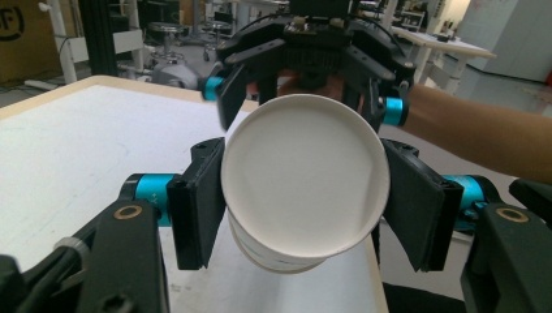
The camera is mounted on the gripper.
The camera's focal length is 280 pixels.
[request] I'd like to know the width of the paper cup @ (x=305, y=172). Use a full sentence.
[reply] A grasp on the paper cup @ (x=305, y=172) requires a jaw opening of about 0.050 metres.
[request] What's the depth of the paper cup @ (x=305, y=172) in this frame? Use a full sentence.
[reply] From where the picture was taken, the paper cup @ (x=305, y=172) is about 0.087 metres away.
